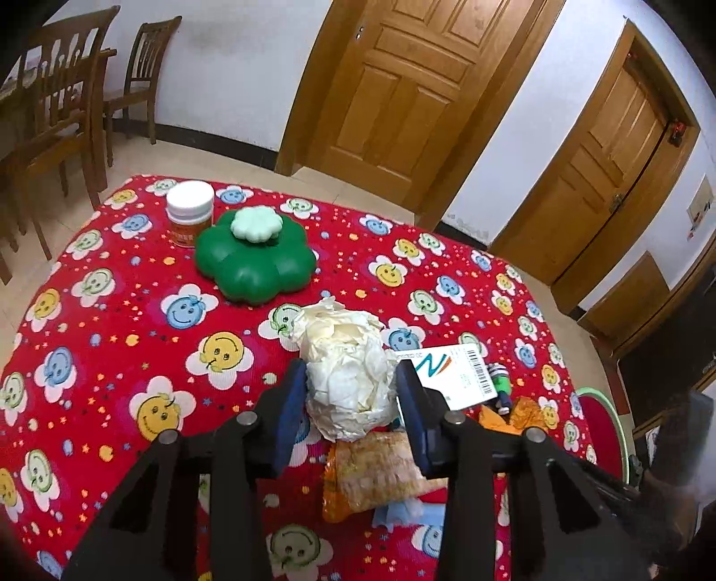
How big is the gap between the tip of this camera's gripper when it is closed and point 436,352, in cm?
7.8

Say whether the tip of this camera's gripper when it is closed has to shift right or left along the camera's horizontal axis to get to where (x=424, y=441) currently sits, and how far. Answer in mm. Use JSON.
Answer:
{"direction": "right", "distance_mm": 20}

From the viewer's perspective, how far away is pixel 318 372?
104mm

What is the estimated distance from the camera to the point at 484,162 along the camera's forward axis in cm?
117.4

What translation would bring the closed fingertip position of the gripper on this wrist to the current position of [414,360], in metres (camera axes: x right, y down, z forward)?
(0.039, 0.007, 0.043)

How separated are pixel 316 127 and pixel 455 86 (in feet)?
2.74

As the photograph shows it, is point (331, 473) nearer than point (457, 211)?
Yes

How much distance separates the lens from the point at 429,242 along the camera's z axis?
12.73 inches

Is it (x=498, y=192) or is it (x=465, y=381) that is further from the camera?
(x=498, y=192)

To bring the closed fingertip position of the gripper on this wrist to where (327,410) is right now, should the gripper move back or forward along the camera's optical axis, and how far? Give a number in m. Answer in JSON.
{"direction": "back", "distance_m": 0.026}

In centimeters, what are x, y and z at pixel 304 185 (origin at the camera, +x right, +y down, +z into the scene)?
(-28.3, -62.3, 144.9)

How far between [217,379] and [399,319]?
0.14 m

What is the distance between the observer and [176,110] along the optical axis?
45.99 inches

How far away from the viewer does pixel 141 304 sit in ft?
0.48

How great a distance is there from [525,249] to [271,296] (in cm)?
200.9

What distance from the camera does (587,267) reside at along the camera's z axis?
152.1cm

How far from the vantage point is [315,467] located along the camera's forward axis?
0.13 m

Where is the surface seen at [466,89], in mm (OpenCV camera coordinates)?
(593, -1103, 1077)

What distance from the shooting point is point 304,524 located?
0.10 m

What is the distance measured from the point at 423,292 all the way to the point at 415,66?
4.845ft

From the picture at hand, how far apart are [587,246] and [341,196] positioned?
1884mm

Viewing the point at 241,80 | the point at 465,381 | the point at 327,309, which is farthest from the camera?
the point at 241,80

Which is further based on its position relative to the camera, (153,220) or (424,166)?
(424,166)

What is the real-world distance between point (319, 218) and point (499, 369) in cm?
22.4

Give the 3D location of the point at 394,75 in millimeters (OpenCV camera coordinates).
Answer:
(211, -1181, 1118)

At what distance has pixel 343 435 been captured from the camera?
110 millimetres

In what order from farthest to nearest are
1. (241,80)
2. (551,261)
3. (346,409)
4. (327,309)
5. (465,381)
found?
(551,261), (241,80), (465,381), (327,309), (346,409)
